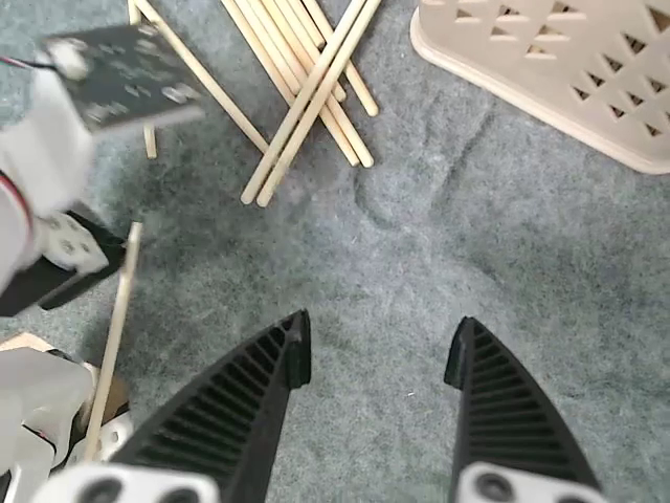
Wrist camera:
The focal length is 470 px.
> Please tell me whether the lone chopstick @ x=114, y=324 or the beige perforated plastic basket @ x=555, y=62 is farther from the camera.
lone chopstick
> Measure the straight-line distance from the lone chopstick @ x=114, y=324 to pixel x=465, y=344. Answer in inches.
8
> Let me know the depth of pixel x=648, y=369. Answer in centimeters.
22
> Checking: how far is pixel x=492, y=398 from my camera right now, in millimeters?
98
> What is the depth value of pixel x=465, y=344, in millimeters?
119
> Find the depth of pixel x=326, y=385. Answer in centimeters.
24
